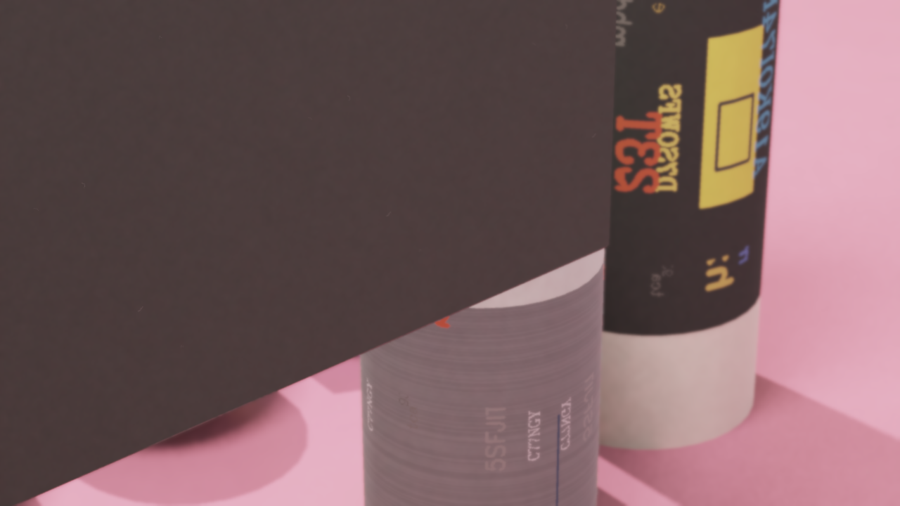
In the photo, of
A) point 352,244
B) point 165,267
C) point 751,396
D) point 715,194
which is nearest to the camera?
point 165,267

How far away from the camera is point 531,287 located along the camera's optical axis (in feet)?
1.505

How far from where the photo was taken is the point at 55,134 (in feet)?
1.052

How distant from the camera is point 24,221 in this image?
0.322 m

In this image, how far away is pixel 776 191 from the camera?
807mm

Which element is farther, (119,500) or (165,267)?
(119,500)

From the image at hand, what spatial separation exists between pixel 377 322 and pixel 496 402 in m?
0.088

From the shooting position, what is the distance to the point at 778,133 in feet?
2.838

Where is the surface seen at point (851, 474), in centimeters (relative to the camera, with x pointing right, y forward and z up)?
(12.3, 61.1, -6.8)

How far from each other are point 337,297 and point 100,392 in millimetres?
54

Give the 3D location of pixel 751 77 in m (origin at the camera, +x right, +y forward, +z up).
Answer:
(0.088, 0.583, 0.051)

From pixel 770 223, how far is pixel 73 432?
47.8cm

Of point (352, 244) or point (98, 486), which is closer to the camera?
point (352, 244)

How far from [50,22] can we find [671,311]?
1.060 feet

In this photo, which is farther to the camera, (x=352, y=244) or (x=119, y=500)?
(x=119, y=500)

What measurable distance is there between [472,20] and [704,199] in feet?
0.736

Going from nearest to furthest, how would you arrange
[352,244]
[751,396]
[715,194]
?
[352,244]
[715,194]
[751,396]

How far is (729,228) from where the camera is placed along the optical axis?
60.0 centimetres

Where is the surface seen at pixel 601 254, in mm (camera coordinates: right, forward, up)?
(36, 477, 0)

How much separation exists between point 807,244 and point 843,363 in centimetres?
9.6

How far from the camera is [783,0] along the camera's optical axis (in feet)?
3.386

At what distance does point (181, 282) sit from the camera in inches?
13.74

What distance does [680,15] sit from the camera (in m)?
0.564
